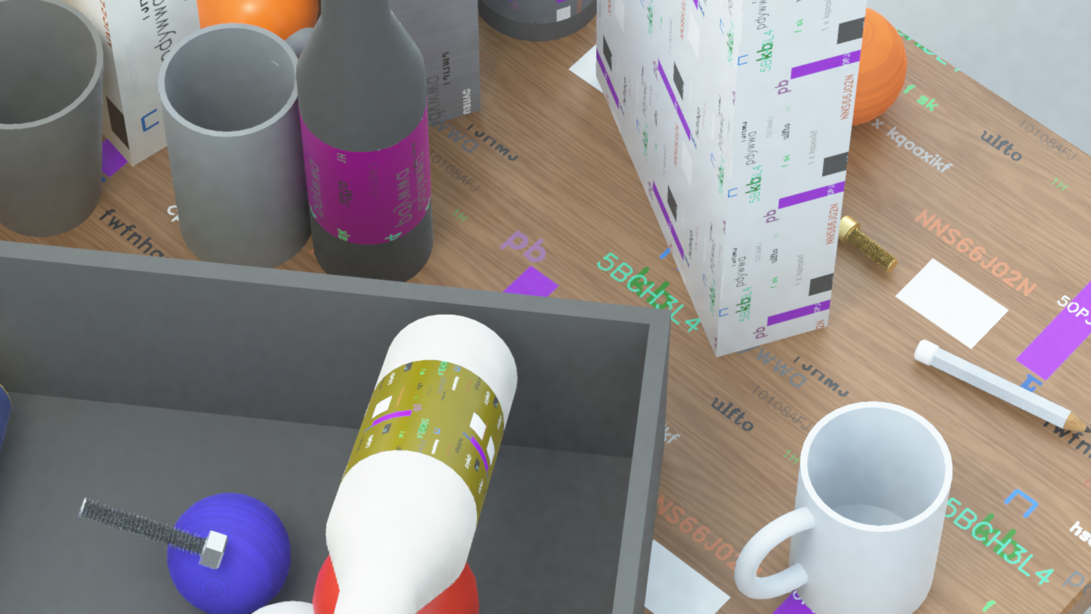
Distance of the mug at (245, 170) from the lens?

163 centimetres

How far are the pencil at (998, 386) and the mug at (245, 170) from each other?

38 centimetres

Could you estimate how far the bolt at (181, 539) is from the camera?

153 centimetres

